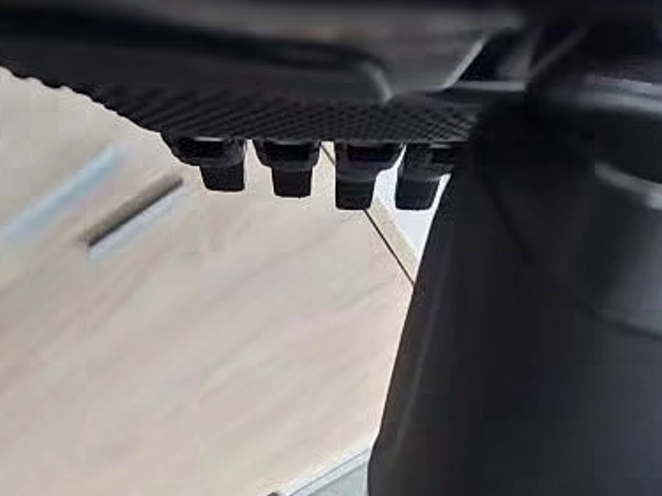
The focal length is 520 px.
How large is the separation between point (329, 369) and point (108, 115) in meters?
0.356

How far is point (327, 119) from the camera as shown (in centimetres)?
6.6

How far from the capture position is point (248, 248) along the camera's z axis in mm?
491

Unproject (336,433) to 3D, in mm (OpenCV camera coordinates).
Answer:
(7, 236, 668)

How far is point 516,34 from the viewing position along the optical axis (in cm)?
4.2

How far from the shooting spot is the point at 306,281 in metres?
0.527

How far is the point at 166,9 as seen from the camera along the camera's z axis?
42mm

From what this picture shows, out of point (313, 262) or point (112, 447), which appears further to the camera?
point (112, 447)

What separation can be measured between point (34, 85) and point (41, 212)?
0.341ft

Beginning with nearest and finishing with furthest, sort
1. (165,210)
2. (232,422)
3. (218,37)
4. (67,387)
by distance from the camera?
(218,37) → (165,210) → (67,387) → (232,422)

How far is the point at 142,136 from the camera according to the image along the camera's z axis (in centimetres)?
41.0

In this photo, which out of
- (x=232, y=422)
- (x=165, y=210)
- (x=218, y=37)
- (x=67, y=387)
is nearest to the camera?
(x=218, y=37)

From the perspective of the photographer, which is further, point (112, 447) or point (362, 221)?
point (112, 447)

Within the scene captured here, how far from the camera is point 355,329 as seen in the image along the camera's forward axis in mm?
576

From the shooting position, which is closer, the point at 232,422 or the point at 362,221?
the point at 362,221

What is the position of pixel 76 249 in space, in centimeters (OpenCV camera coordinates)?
(-21.8, 0.2, 45.3)

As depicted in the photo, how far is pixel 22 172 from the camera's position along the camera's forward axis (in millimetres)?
405

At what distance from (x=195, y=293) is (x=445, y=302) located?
47.6 centimetres

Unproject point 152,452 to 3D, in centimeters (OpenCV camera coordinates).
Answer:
(-20.7, 23.8, 61.1)

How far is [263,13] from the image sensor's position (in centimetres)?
4.2

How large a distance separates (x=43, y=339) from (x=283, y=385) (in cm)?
24.9

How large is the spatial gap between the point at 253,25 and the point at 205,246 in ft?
1.478

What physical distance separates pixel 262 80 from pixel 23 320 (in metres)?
0.516
